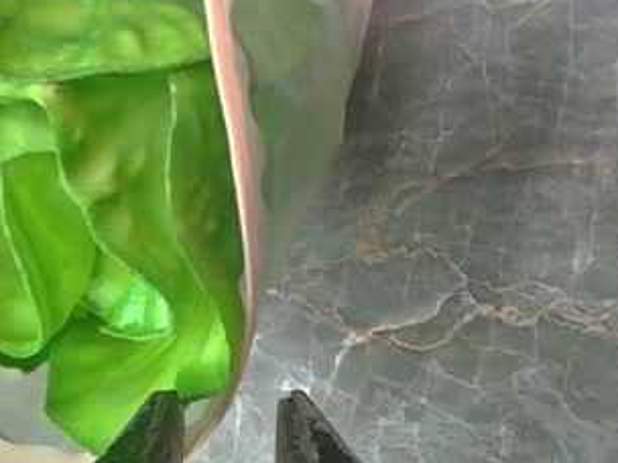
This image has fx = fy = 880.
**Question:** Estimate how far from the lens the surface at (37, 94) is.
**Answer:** 5.1 inches

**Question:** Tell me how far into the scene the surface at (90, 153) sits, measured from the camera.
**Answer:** 5.2 inches

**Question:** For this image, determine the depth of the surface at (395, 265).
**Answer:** 9.7 inches

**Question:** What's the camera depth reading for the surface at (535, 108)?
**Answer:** 9.1 inches

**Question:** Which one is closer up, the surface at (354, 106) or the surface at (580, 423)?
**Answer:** the surface at (580, 423)

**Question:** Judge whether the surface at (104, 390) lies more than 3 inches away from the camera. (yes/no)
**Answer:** yes

